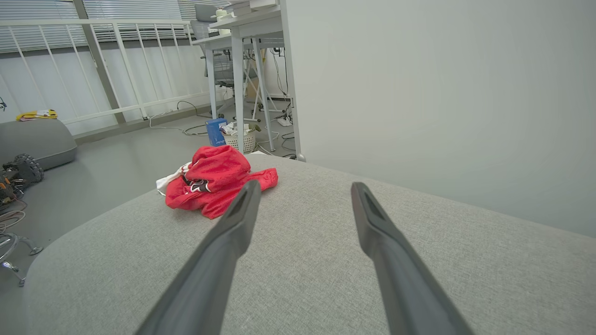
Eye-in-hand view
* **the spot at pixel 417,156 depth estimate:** 22.5 inches
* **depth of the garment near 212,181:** 14.0 inches
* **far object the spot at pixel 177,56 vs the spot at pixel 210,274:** The spot at pixel 177,56
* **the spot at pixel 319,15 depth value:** 23.7 inches
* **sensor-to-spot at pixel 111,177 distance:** 61.8 inches
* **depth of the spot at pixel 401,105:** 21.7 inches
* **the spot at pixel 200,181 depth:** 14.5 inches
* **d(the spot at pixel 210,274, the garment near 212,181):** 12.2 inches
